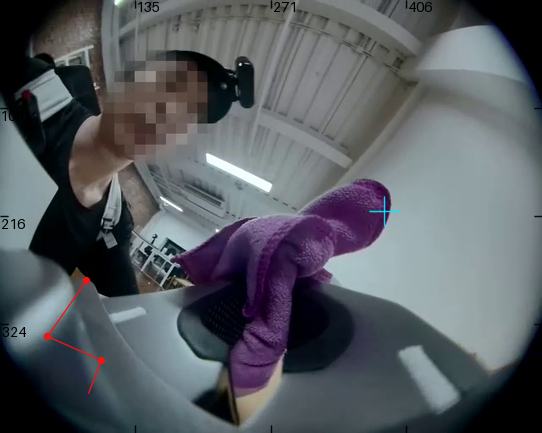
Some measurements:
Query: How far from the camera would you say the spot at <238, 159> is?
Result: approx. 2.31m
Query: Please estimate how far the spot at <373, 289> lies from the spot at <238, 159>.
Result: approx. 2.61m
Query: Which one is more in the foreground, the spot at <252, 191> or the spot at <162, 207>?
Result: the spot at <252, 191>
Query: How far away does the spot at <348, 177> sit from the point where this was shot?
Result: approx. 1.43m
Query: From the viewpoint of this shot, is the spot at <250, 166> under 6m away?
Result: yes
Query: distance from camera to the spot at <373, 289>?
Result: approx. 0.66m
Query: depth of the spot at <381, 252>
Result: approx. 0.73m
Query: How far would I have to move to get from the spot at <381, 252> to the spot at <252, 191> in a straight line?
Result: approx. 2.52m
